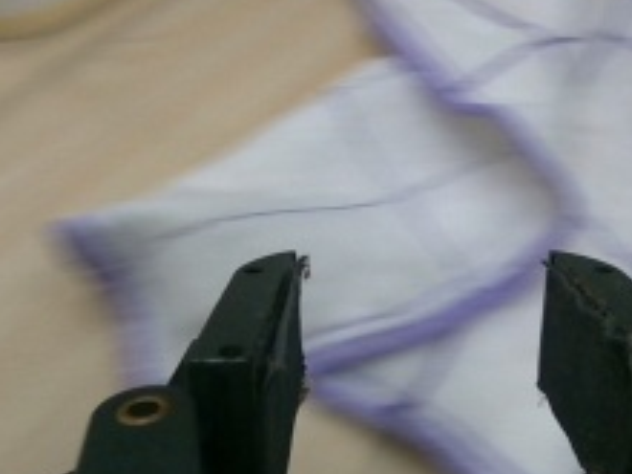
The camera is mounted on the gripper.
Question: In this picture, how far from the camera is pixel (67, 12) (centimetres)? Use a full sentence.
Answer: The picture puts pixel (67, 12) at a depth of 24.4 centimetres.

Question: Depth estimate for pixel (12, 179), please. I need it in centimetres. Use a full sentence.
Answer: From the viewpoint of this photo, pixel (12, 179) is 20.2 centimetres away.

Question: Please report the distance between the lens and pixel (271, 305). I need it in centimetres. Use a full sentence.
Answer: Judging by eye, pixel (271, 305) is 8.5 centimetres from the camera.

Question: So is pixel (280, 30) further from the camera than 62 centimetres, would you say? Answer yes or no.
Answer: No.

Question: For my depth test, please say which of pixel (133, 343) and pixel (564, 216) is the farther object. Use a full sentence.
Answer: Between pixel (133, 343) and pixel (564, 216), the greater distance from the camera belongs to pixel (564, 216).

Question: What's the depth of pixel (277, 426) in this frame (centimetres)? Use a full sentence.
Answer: The distance from the camera to pixel (277, 426) is 7.7 centimetres.

